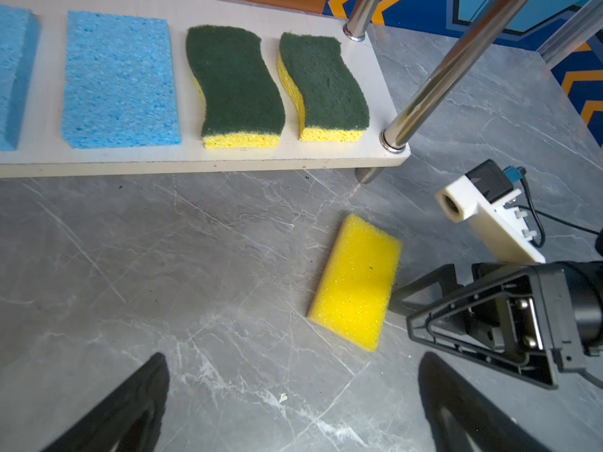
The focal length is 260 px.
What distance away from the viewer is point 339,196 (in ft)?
1.045

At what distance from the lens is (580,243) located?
1.346 ft

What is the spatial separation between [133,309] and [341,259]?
0.195 metres

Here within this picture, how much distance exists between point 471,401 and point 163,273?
0.783 feet

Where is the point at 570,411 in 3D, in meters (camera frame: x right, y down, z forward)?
(0.303, 0.196, 0.304)

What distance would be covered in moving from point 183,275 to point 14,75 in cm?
18.5

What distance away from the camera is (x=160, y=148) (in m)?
0.206

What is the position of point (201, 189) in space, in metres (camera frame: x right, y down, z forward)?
(-0.107, -0.037, 0.273)

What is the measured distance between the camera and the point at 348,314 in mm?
250

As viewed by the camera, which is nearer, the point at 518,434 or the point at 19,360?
the point at 518,434

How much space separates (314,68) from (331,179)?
0.118 meters

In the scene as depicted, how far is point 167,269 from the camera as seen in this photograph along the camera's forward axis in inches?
9.35

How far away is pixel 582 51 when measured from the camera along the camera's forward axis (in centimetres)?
59.5

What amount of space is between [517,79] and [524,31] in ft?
0.497

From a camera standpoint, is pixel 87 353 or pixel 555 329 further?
pixel 87 353

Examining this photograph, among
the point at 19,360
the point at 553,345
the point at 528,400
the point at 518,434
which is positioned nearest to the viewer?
the point at 518,434

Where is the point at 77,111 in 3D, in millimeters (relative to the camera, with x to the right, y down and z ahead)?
(-163, -77, 181)

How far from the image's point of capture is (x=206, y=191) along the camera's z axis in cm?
27.4

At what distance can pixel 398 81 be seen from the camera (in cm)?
43.0

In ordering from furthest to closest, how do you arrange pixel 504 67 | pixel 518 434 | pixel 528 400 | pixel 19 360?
1. pixel 504 67
2. pixel 528 400
3. pixel 19 360
4. pixel 518 434

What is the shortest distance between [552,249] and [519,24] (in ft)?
1.626

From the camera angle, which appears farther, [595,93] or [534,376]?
[595,93]

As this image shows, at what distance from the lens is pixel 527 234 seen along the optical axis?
8.86 inches
